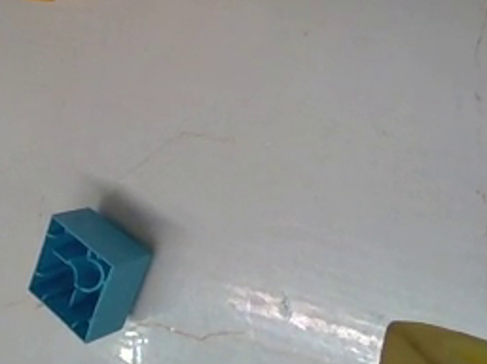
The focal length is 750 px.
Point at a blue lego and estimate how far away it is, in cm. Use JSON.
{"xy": [91, 273], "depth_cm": 26.2}
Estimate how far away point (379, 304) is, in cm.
20.6
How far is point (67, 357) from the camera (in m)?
0.29
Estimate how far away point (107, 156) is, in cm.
27.1
